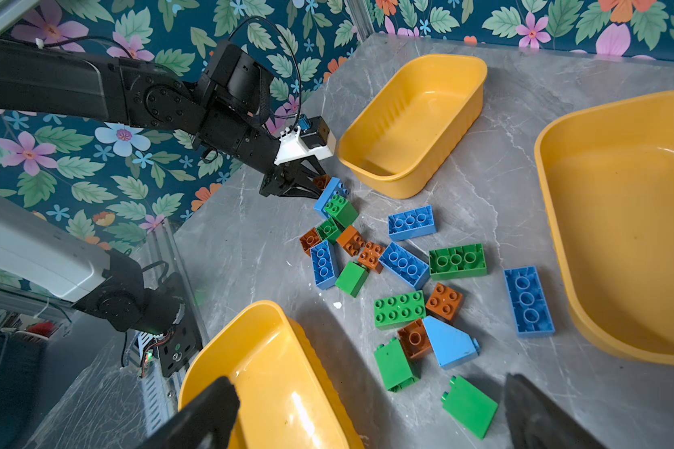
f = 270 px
- If the gripper pushed the green brick at [469, 406] sideways away from itself, which way would the green brick at [469, 406] slide, left or right, from the camera's view?
(1) right (2) left
- 1
- Seen from the wrist camera, if a straight sideways move brings the gripper against the green brick at [469, 406], which side of the green brick at [469, 406], right or left, gets touched?
(1) left (2) right
- 1
